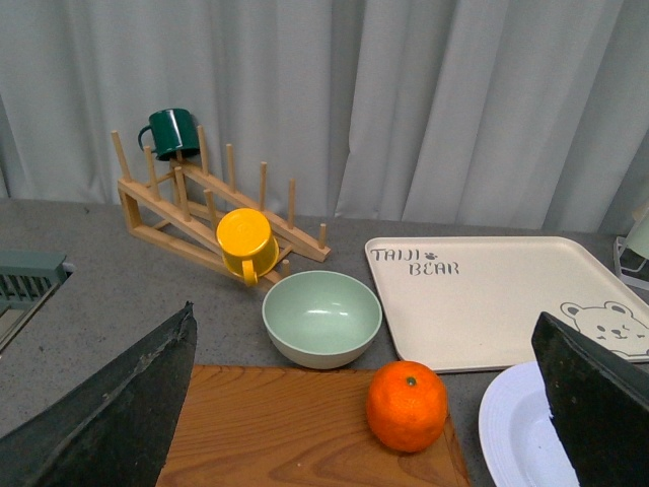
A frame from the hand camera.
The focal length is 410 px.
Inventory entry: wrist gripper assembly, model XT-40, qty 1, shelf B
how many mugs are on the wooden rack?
There are two mugs on the rack.

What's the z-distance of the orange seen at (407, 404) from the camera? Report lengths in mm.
341 mm

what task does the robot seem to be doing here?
It looks like a tabletop pick-and-place task with kitchen items, though nothing is in the gripper yet.

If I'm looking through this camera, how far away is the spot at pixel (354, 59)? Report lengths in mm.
619 mm

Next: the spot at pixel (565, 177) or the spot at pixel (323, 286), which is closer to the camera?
The spot at pixel (323, 286)

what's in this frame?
A wrist-camera view of a grey tabletop with a wooden mug rack, a pale green bowl, a wooden board, round fruit, a cream bear-print tray and a white plate, with a grey curtain behind.

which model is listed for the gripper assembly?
Model XT-40

